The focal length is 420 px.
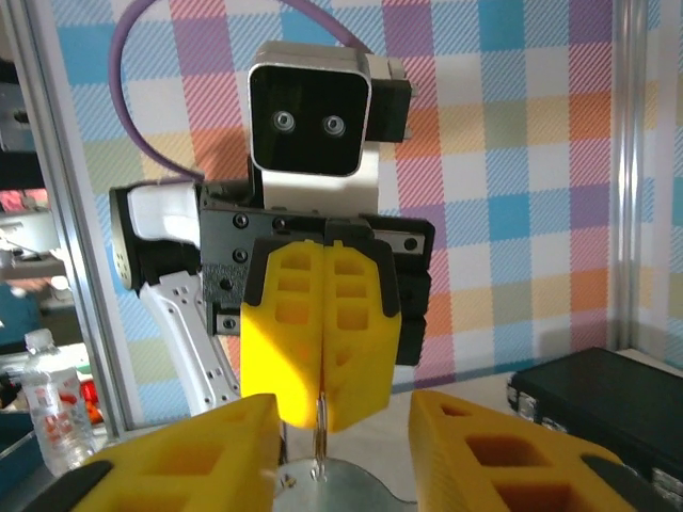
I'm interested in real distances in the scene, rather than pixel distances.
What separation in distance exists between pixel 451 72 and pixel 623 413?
594mm

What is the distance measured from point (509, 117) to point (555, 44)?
15.5 centimetres

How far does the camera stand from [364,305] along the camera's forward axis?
0.132 metres

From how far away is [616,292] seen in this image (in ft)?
2.877

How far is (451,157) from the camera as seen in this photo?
77.3 cm

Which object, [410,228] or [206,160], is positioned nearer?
[410,228]

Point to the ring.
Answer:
[321, 426]

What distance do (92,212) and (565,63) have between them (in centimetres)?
88.9

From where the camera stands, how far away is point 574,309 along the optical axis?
879 mm

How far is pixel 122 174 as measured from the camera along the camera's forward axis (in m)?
0.703

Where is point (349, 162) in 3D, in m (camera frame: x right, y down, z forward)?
(0.005, -0.037, 0.164)

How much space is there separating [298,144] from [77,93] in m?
0.688

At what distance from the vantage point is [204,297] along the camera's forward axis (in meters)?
0.185

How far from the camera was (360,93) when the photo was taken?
5.75 inches

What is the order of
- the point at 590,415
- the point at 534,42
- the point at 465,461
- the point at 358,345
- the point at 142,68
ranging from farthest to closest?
1. the point at 534,42
2. the point at 142,68
3. the point at 590,415
4. the point at 358,345
5. the point at 465,461

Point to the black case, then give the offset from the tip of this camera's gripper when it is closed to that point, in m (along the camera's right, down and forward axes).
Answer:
[598, 389], offset (0.374, 0.155, 0.503)

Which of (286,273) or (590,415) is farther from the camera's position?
(590,415)

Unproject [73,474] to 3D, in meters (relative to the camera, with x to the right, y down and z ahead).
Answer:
(-0.039, 0.032, 0.062)

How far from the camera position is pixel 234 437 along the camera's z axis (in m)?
0.071
